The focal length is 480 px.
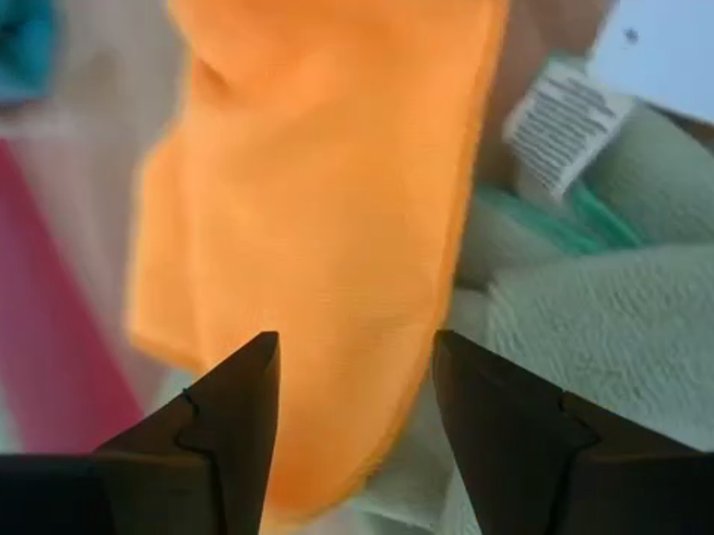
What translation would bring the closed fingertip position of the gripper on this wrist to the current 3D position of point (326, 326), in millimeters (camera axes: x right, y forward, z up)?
(-10, 43, 1)

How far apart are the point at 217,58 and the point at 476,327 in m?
0.125

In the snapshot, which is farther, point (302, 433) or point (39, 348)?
point (39, 348)

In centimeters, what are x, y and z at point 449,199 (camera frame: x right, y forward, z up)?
(2.6, 14.1, 1.9)

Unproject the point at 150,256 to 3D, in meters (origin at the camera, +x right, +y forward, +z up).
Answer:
(-0.085, 0.191, 0.005)

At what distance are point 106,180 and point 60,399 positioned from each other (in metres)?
0.121

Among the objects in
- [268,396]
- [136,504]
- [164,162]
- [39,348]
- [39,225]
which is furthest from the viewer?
[39,225]

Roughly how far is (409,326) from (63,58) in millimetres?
274

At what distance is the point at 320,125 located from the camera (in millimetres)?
156

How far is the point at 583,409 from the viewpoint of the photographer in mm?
71

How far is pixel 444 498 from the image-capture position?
14.7 cm

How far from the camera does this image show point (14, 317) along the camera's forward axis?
0.760 ft

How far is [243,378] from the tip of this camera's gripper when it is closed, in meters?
0.037

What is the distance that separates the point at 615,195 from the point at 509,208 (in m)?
0.026

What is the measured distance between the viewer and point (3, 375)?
0.210m

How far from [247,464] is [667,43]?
15.3 cm

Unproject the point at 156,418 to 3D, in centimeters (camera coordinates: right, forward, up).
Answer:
(-2.8, 6.4, -2.1)

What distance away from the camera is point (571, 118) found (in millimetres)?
132

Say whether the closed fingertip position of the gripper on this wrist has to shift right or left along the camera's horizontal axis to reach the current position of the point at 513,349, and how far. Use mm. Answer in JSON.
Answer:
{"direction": "right", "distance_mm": 39}

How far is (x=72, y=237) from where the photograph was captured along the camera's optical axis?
0.279 m

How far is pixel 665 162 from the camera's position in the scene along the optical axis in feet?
0.417

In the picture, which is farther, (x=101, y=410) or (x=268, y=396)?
(x=101, y=410)

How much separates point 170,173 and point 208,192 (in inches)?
1.11

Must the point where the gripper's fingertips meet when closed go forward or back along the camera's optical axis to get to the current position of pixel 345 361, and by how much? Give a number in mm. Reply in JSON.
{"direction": "forward", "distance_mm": 40}

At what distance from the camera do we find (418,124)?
0.478ft

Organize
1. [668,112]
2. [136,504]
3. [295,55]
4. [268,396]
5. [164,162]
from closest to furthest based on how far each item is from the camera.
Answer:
[136,504] → [268,396] → [668,112] → [295,55] → [164,162]

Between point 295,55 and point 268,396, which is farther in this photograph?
point 295,55
